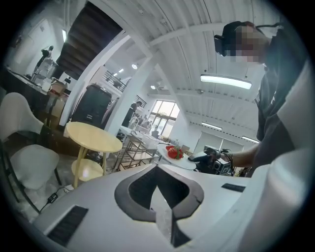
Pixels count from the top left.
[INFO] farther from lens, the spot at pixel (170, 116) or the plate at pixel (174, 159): the spot at pixel (170, 116)
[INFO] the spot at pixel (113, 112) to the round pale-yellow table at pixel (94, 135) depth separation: 0.74 meters
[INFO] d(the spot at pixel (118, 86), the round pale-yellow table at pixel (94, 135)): 6.99 meters
